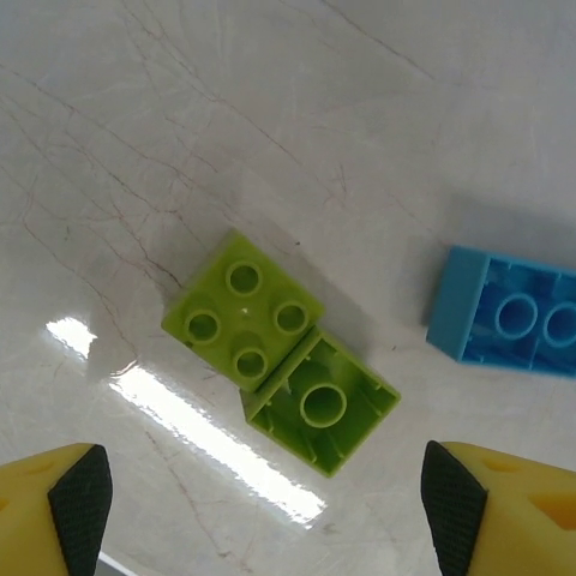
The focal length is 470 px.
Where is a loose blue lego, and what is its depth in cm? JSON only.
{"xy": [541, 331], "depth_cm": 13.3}
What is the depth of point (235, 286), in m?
0.12
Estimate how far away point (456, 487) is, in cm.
7.8
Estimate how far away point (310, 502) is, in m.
0.16
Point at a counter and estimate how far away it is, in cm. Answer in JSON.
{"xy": [64, 144], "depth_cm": 12.5}
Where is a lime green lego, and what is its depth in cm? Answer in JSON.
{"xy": [277, 357], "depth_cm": 12.6}
